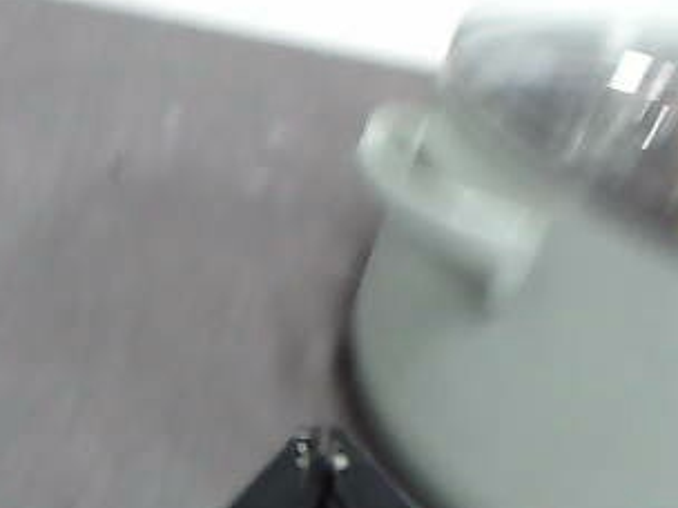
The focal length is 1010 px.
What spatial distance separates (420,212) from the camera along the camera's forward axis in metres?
0.286

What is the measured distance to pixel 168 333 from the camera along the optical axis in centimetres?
40.8

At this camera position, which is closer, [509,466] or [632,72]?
[509,466]

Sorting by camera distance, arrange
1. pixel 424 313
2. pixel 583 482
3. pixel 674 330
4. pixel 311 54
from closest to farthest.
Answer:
pixel 674 330 → pixel 583 482 → pixel 424 313 → pixel 311 54

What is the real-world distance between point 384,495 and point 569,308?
187mm

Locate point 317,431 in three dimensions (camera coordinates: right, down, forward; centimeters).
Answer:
(-0.8, 6.6, 37.5)

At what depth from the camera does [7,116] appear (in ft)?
1.799

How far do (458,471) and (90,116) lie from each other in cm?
34.2

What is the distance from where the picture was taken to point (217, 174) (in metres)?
0.550

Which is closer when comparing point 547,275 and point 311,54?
point 547,275

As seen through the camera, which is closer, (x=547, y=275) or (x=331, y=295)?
(x=547, y=275)

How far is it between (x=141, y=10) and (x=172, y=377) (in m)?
0.449

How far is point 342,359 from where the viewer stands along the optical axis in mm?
422

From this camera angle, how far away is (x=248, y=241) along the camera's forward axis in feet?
1.622

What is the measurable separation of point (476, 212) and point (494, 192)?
1.6 cm

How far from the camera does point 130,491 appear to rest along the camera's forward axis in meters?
0.326

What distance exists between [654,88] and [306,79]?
32.1 cm

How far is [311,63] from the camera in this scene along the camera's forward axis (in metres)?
0.757

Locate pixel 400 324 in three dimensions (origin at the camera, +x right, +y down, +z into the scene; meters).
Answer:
(0.021, 0.024, 0.346)

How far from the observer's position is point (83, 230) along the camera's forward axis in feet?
1.522

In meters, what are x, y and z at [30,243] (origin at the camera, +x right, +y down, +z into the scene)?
(-0.135, -0.004, 0.442)

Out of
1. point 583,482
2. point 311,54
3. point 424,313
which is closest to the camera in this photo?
point 583,482

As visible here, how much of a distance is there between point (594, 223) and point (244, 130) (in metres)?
0.368
